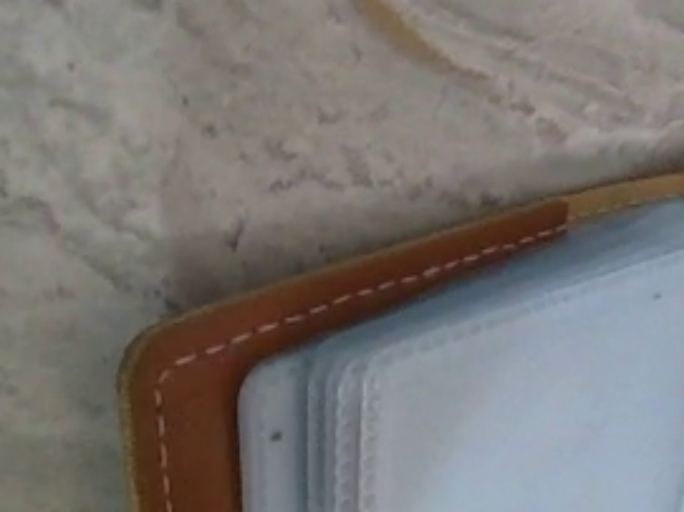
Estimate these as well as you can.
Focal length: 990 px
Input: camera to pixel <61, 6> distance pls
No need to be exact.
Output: 8 centimeters
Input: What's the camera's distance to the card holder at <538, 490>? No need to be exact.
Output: 11 centimeters
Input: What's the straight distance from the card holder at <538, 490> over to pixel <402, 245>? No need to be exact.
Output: 3 centimeters
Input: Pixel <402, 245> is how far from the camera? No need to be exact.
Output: 10 centimeters
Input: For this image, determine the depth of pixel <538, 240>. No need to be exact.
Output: 11 centimeters
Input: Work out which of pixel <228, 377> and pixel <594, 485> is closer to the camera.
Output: Pixel <228, 377>
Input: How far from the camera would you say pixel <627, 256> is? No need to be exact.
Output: 11 centimeters
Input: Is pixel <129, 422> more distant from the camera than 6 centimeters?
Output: Yes
